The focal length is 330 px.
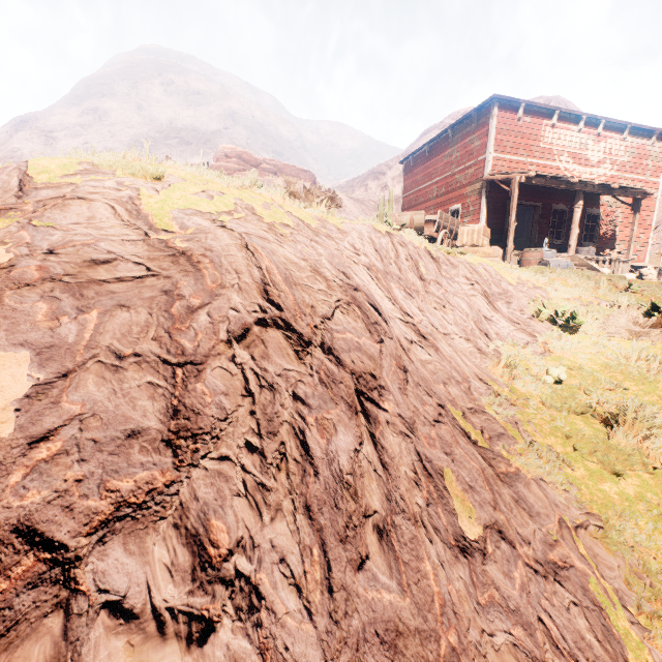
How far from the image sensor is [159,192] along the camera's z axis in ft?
11.0

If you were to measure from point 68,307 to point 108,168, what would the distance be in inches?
109

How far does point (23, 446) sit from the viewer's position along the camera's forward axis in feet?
3.84

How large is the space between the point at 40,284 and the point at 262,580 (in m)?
1.87

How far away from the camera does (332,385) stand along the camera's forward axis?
2.10m

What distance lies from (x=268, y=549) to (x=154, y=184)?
367 cm

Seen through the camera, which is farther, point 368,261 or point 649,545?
point 368,261

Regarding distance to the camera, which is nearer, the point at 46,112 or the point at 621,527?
the point at 621,527

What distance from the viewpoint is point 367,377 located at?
242 centimetres

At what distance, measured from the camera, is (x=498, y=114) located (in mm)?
13578

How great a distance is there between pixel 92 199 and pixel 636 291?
36.5ft

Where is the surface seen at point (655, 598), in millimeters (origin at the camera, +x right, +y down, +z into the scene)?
(2116, 1745, 2160)

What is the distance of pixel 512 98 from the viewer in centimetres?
1336

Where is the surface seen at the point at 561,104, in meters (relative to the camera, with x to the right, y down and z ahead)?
(37.63, -36.96, 54.12)

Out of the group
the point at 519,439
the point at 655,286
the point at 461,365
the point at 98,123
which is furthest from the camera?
the point at 98,123

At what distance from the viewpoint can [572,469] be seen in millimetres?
3104

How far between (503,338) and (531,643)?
4.55 meters

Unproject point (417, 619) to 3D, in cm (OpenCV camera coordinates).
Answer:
(38, 128, 147)

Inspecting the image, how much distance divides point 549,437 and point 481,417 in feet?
2.73

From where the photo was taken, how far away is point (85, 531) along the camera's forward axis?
1076 millimetres

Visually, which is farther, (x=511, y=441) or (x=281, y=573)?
(x=511, y=441)

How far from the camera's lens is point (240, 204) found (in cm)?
411

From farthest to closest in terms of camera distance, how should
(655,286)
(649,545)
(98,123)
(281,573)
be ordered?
(98,123) → (655,286) → (649,545) → (281,573)
